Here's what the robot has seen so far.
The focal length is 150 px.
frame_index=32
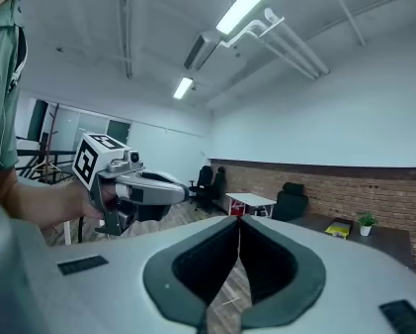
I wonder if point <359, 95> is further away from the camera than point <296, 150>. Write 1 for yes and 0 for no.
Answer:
0
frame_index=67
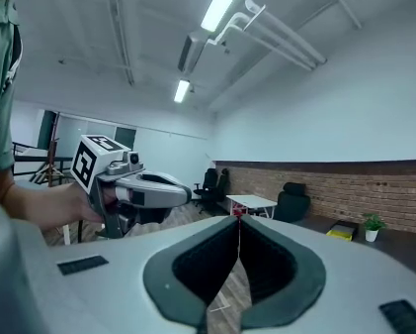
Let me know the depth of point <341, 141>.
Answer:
roughly 115 centimeters
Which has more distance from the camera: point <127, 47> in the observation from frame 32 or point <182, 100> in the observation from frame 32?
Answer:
point <182, 100> in the observation from frame 32
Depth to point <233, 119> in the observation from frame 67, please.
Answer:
roughly 358 centimeters
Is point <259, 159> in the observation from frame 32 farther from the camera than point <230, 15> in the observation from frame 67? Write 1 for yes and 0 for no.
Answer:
1
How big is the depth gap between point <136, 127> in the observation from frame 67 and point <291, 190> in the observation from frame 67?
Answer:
roughly 237 centimeters
